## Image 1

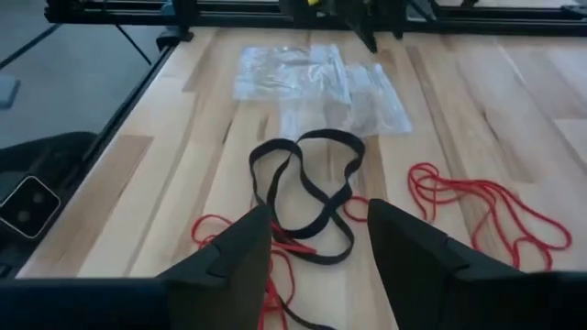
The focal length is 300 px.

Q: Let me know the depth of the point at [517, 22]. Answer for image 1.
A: 0.519 m
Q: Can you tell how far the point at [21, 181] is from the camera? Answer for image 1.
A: 0.248 m
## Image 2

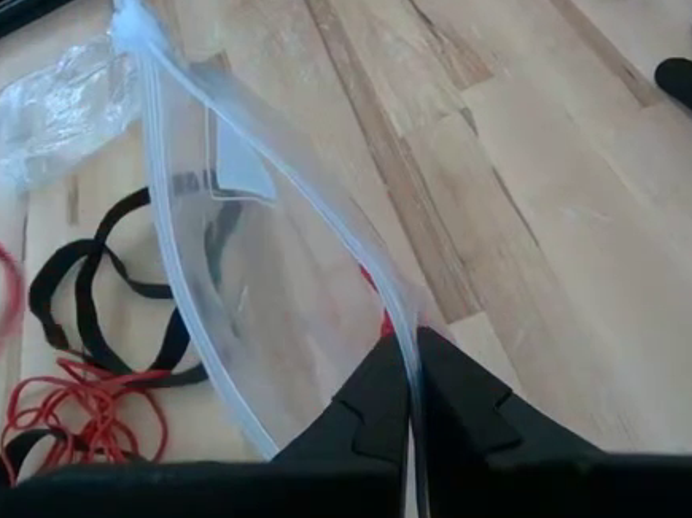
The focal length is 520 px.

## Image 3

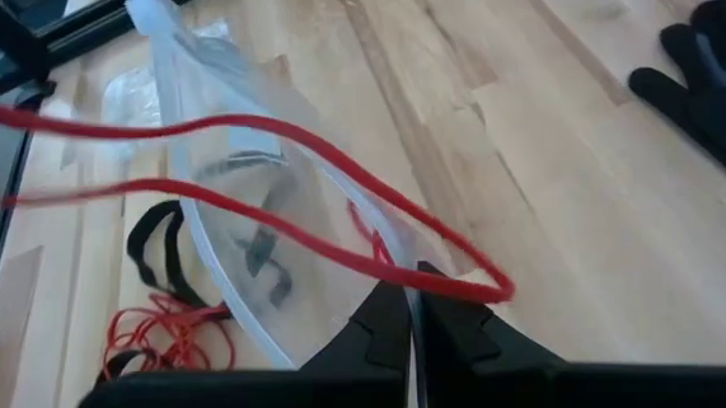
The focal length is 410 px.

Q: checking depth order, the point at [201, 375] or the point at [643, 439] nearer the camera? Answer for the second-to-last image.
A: the point at [643, 439]
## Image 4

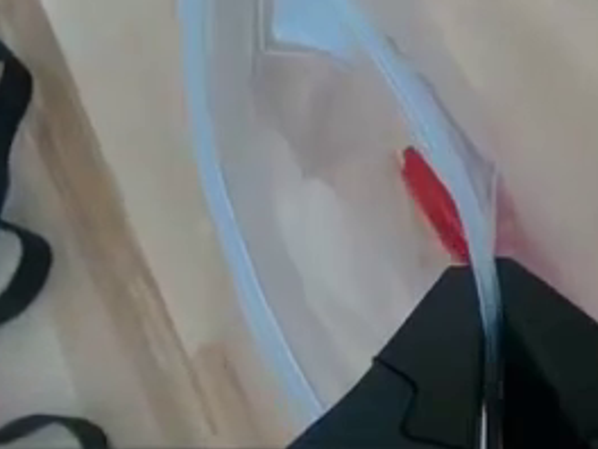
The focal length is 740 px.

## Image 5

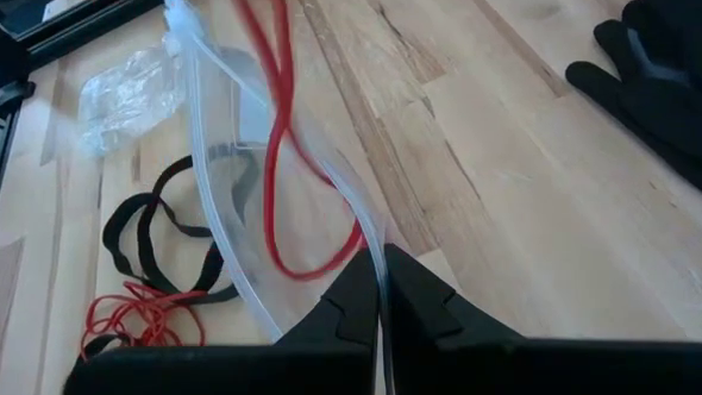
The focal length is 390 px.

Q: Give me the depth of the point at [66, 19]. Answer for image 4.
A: 0.350 m
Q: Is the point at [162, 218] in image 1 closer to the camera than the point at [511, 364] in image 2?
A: no
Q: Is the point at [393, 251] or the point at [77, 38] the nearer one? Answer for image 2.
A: the point at [393, 251]
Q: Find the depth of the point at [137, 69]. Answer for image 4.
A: 0.323 m
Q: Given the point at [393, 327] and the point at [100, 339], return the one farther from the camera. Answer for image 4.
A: the point at [100, 339]
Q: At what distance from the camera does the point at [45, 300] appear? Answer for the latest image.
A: 0.320 m
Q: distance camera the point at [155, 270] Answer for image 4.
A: 0.289 m
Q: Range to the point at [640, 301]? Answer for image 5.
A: 0.204 m
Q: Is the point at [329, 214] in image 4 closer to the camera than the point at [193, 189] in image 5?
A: yes
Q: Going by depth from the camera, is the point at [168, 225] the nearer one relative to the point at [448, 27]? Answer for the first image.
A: yes
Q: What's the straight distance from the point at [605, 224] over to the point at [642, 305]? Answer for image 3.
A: 0.049 m
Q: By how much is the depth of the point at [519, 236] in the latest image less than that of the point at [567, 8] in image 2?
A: 0.076 m
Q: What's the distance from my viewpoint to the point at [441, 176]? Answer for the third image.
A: 0.284 m
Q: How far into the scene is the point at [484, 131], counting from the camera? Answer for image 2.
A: 0.290 m
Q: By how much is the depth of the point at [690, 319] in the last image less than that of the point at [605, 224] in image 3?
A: 0.038 m
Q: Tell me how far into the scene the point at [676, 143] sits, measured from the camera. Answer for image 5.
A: 0.227 m
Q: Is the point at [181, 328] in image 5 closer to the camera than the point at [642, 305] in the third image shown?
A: no
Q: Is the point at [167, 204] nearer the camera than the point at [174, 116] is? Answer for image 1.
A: yes
